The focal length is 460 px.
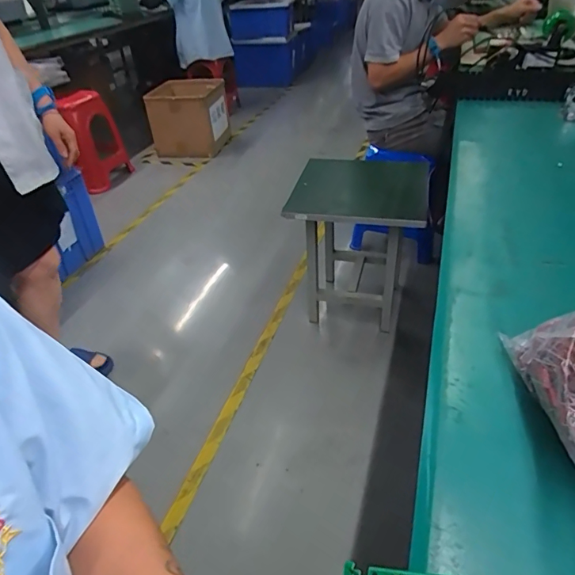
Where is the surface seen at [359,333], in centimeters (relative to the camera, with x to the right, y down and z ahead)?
(24.4, 15.5, 156.2)

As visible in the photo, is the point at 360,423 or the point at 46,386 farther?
the point at 360,423

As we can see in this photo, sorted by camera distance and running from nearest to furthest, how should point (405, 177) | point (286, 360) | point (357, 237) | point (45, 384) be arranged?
1. point (45, 384)
2. point (405, 177)
3. point (286, 360)
4. point (357, 237)

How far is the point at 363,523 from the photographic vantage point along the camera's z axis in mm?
1064

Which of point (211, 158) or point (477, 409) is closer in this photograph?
point (477, 409)

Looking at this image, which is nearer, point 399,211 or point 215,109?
point 399,211

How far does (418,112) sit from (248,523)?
1.357 meters

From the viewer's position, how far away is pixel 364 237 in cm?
182.8

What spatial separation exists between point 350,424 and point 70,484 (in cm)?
105.0

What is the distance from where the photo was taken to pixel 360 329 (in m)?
1.568

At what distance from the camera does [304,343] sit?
1.549 metres

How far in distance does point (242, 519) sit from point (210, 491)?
0.112m

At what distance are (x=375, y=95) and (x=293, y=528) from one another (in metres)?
1.343

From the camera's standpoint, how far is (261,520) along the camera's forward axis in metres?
1.071

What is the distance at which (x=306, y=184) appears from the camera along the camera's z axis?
4.527ft

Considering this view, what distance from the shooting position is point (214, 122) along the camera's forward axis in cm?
275.8

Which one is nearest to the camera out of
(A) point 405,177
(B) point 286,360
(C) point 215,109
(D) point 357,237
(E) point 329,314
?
(A) point 405,177

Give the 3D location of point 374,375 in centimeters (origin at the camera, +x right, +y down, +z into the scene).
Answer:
(27.0, 27.2, 142.8)

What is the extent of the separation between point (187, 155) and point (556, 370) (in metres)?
2.595

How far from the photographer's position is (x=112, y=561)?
314 mm

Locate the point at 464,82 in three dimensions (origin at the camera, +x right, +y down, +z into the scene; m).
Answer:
(0.444, -0.513, 1.150)

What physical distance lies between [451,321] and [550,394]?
152 millimetres

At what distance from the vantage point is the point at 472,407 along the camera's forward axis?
15.80 inches
